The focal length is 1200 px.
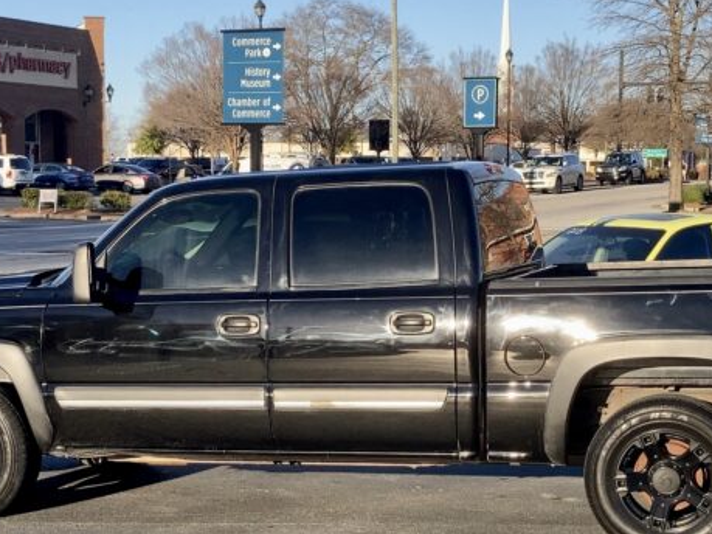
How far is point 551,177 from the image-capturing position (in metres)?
57.4

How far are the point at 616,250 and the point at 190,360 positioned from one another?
242 inches

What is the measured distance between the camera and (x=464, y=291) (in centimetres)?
573

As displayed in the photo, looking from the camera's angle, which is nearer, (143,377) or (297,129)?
(143,377)

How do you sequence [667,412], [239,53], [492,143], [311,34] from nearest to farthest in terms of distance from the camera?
[667,412]
[239,53]
[311,34]
[492,143]

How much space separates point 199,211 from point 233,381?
926mm

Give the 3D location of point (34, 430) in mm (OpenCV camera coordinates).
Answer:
(-1665, 850, 6238)

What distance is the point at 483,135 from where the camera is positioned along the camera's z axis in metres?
58.2

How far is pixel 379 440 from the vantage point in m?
5.85

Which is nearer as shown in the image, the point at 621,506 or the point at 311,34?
the point at 621,506

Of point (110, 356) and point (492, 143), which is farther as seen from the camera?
point (492, 143)

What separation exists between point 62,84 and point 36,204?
24.9 metres

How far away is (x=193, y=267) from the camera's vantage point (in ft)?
20.2

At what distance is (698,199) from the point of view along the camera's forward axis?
39607mm

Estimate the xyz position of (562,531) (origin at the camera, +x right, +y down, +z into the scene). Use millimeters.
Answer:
(1057, 1354, 6091)

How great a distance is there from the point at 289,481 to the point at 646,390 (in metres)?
2.35

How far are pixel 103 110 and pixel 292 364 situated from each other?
6569 cm

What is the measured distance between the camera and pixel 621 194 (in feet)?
178

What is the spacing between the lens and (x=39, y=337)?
6.18 m

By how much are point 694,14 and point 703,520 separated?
1099 inches

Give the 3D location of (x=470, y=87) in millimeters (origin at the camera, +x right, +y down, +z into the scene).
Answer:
(2757, -4296, 28721)

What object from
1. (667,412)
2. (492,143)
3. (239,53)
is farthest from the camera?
(492,143)

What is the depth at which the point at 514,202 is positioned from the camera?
21.4 feet
